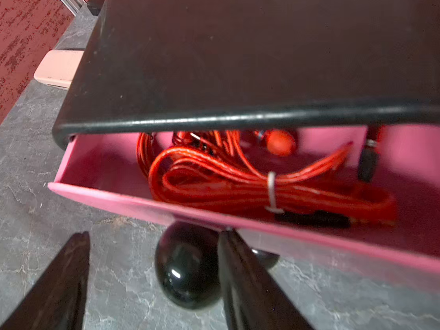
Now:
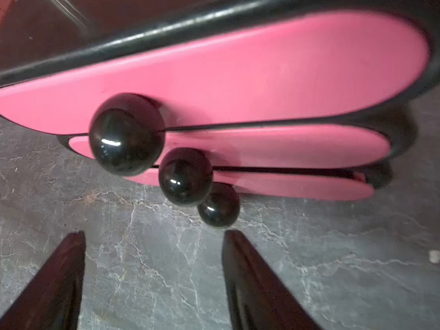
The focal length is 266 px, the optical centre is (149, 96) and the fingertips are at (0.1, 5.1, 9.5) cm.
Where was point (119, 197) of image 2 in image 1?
[149, 223]
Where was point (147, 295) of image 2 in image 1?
[177, 324]
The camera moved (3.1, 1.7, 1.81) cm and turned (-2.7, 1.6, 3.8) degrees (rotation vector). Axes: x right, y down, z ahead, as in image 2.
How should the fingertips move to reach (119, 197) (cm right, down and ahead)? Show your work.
Same point in image 1: (149, 223)
Lens distortion: small
With the camera's turn undone = (149, 223) rotated by (2.7, -1.6, -3.8) degrees = (149, 208)
Parallax in x = 149 - 119 = 30 px
Pixels from centre = 149 - 149 = 0 px
Depth = (focal length × move right - pixels from centre × move ahead) / parallax = (266 × 3.1 - 0 × 1.81) / 30 = (824.6 - 0) / 30 = 824.6 / 30 = 27.5 cm
Right of the camera ≈ -3.1 cm
Down from the camera ≈ 9.8 cm
From the fingertips = (right, down, depth) - fingertips = (-3.1, 9.8, 27.5) - (0.1, 5.1, 9.5) = (-3.2, 4.7, 18.0) cm
If I closed now, would that point be between the fingertips? no
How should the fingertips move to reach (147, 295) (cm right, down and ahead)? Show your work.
Same point in image 1: (177, 324)
Lens distortion: small
With the camera's turn undone = (177, 324) rotated by (2.7, -1.6, -3.8) degrees = (183, 300)
Parallax in x = 183 - 147 = 36 px
Pixels from centre = 183 - 149 = 34 px
Depth = (focal length × move right - pixels from centre × move ahead) / parallax = (266 × 3.1 - 34 × 1.81) / 36 = (824.6 - 61.54) / 36 = 763.06 / 36 = 21.2 cm
Right of the camera ≈ -0.1 cm
Down from the camera ≈ 14.9 cm
From the fingertips = (right, down, depth) - fingertips = (-0.1, 14.9, 21.2) - (0.1, 5.1, 9.5) = (-0.2, 9.8, 11.7) cm
If I closed now, would that point be between the fingertips? no
